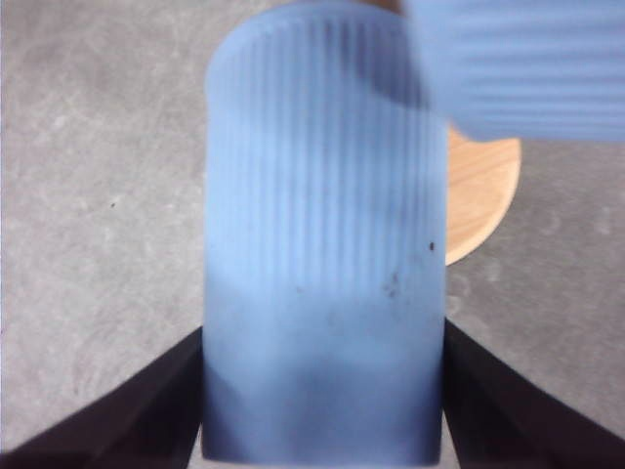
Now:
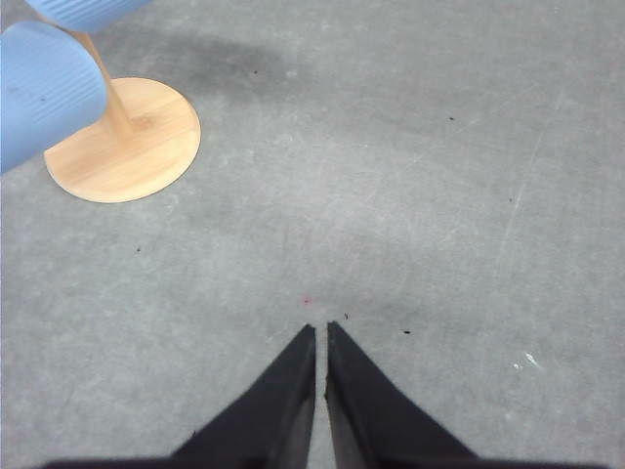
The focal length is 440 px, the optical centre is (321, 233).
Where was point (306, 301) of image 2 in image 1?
out of view
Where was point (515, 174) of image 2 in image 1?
out of view
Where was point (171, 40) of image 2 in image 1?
out of view
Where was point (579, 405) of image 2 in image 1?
out of view
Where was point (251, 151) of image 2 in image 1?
[607, 209]
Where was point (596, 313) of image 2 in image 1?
out of view
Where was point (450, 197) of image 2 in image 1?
out of view
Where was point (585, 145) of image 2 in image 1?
out of view
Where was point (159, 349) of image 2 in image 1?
out of view
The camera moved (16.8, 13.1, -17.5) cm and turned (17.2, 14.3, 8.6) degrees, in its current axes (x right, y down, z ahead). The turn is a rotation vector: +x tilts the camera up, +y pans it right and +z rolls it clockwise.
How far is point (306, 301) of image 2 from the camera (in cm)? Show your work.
In image 1: out of view, so can't triangulate
Estimated depth ≈ 38.4 cm
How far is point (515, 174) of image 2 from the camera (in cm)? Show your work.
In image 1: out of view, so can't triangulate
Estimated depth ≈ 45.5 cm
